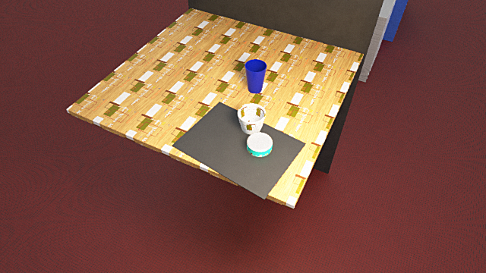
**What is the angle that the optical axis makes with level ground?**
roughly 48 degrees

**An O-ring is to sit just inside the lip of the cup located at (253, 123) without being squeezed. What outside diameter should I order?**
roughly 3.5 in

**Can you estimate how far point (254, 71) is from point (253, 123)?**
roughly 11.5 in

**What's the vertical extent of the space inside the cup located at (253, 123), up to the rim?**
roughly 2.7 in

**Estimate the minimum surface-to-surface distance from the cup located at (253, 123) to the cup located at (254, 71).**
roughly 5.1 in

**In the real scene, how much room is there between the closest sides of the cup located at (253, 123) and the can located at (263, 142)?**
roughly 0.5 in

